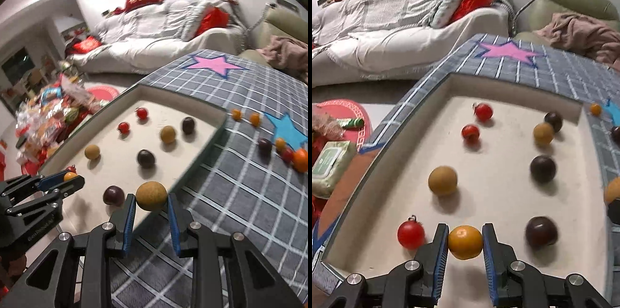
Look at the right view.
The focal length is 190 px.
(1) Need to know if the small orange fruit located at (465, 242) is further from the camera than the white tabletop located at (494, 142). Write 1 for yes and 0 for no.
Solution: 0
(2) Camera-to-white sofa located at (400, 39) range? A rough figure will do. Answer in a sentence.
Solution: In camera coordinates, the white sofa located at (400, 39) has a depth of 989 mm.
(3) What's the depth of the red fruit located at (411, 234) in this frame? A rough figure will do. Answer in a sentence.
Solution: The distance from the camera to the red fruit located at (411, 234) comes out to 127 mm.
(4) Find which of the pink blanket located at (587, 36) and pixel (495, 115) lies farther from the camera. Answer in a sentence.
Solution: Measured from the camera, the farther of the pink blanket located at (587, 36) and pixel (495, 115) is the pink blanket located at (587, 36).
